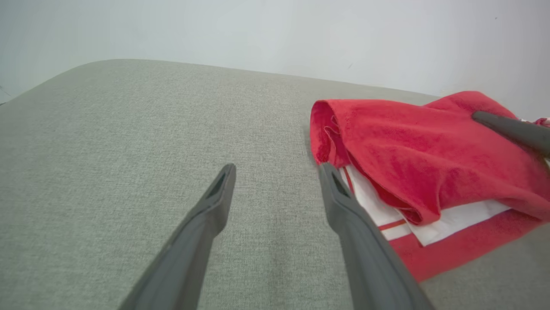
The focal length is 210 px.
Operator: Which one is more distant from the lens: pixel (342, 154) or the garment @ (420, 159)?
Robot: Pixel (342, 154)
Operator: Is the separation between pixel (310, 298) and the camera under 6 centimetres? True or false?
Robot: False
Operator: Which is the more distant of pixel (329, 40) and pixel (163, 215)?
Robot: Pixel (329, 40)
